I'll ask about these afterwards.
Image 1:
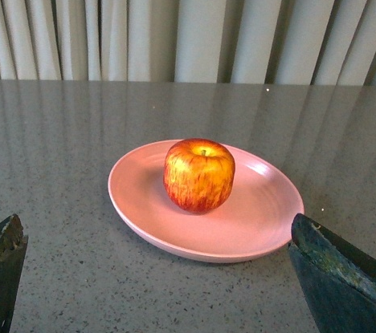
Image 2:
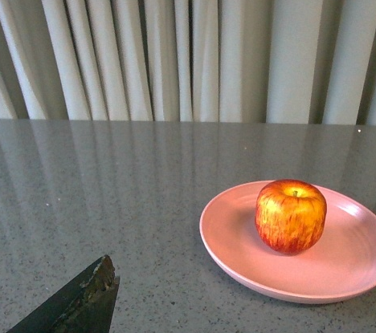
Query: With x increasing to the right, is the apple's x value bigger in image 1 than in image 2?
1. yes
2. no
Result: 2
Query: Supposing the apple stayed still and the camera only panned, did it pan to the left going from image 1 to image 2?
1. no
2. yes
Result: 2
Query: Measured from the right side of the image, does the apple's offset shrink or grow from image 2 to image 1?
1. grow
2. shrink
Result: 1
